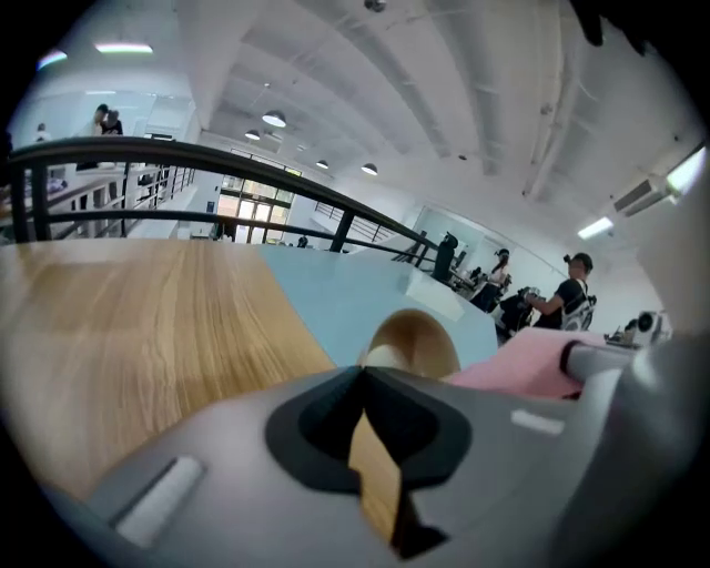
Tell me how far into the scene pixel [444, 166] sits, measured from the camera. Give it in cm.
Pixel [444, 166] sits about 440.4 cm away.

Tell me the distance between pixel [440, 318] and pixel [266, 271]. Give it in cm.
Somewhere around 61.8 cm.

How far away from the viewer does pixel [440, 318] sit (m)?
The depth is 0.602 m.

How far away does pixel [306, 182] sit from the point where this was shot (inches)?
It's roughly 26.6 in from the lens.

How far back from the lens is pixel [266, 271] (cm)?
The depth is 41.7 cm.

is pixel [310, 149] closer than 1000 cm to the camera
Yep.

